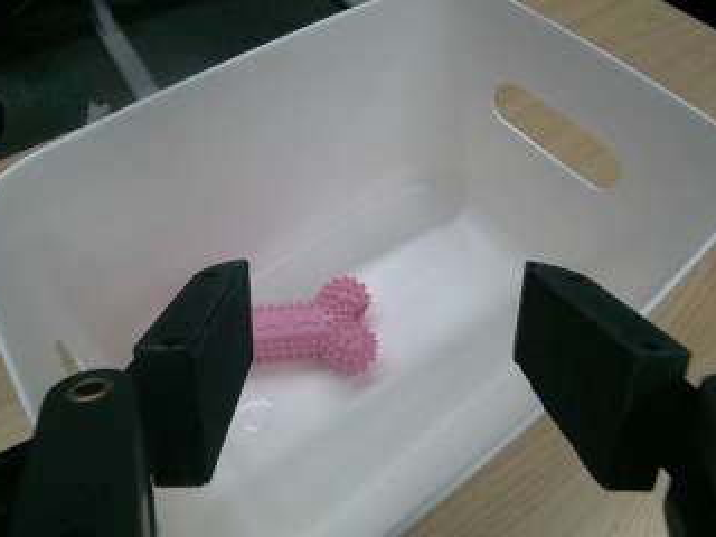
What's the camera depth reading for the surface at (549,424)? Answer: 28.2 cm
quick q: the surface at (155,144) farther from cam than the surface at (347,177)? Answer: no
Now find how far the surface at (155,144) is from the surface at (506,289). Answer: 22.6 cm
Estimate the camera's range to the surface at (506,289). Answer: 31.9 cm
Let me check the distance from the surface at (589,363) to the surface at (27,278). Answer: 19.5 cm
